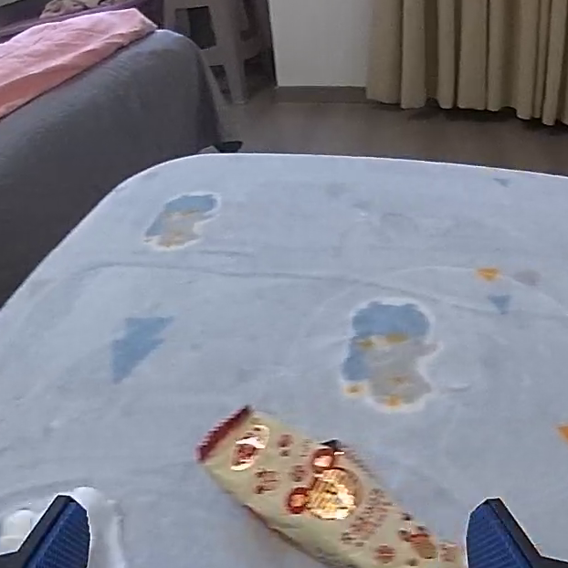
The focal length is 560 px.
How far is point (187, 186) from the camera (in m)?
0.471
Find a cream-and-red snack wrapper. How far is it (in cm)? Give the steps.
Location: (306, 488)
Endpoints: (315, 556), (375, 477)
Size in the image = sqrt((375 - 315)^2 + (556 - 477)^2) = 99 px
Actual size ≈ 3.8 cm
Distance = focal length * actual size / size in the image = 560 * 3.8 / 99 = 21.5 cm
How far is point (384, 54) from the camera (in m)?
1.596
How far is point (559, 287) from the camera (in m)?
0.330
